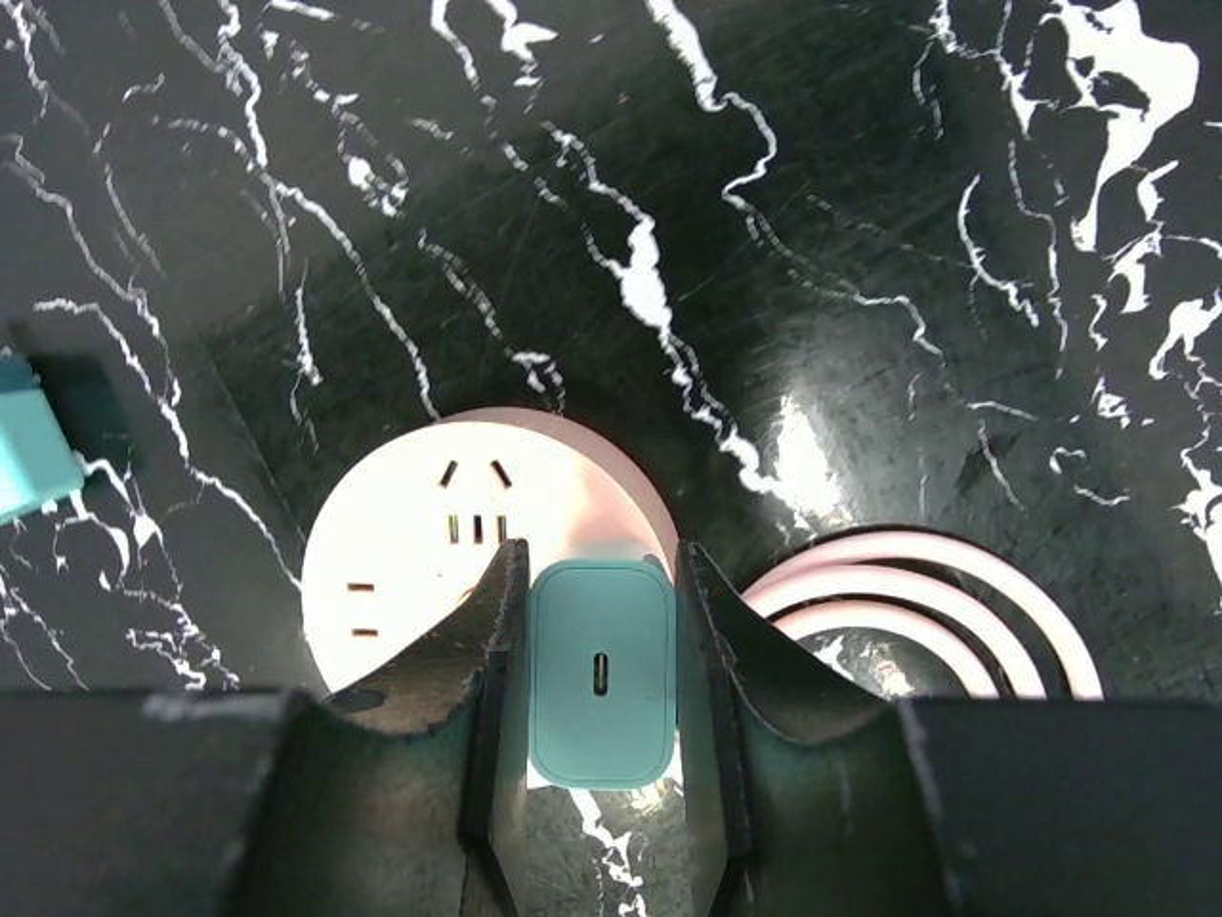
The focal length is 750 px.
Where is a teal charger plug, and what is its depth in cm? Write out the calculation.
Location: (600, 616)
Edge pixels: (601, 560), (601, 788)
Apparent size = 788 - 560 = 228 px
Real size ≈ 4.1 cm
Distance from the camera = focal length · real size / apparent size = 750 · 4.1 / 228 = 13.5 cm
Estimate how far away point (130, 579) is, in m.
0.24
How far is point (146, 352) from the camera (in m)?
0.22
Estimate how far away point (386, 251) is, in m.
0.21
